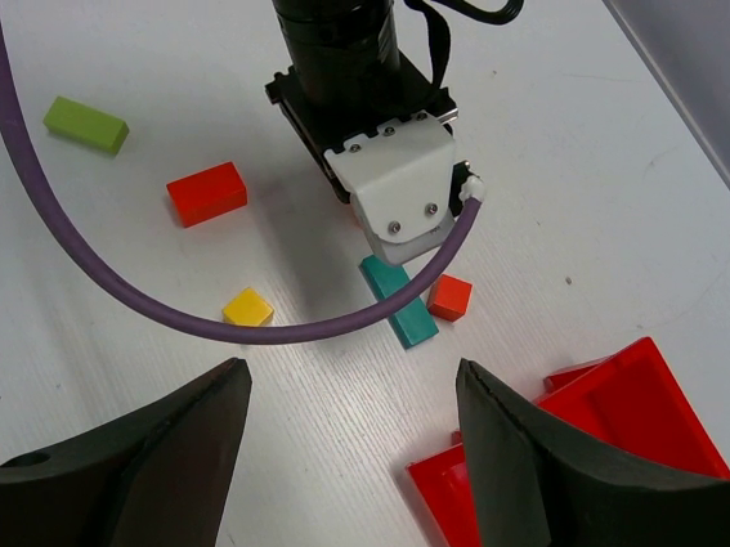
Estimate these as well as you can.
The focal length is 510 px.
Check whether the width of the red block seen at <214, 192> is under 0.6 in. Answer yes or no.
no
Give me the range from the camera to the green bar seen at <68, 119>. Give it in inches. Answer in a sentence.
It's about 14.2 in away.
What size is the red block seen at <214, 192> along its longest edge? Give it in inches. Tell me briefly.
Roughly 1.9 in at its longest.
